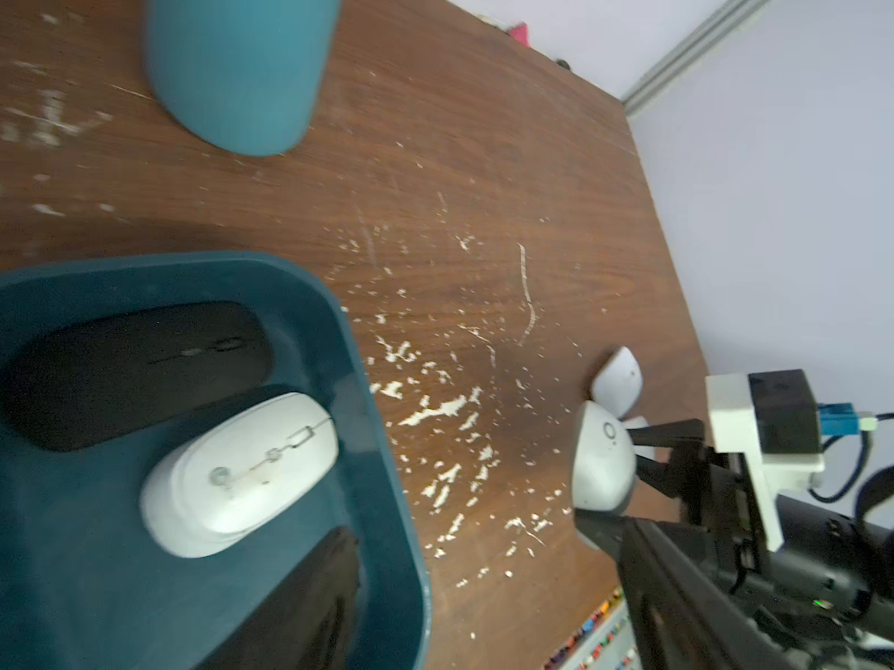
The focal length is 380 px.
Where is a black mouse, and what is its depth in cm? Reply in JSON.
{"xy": [134, 372], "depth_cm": 18.8}
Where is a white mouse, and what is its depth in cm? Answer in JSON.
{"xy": [239, 472], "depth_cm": 20.0}
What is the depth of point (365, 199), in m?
0.33
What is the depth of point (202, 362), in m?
0.21
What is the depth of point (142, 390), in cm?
18.9
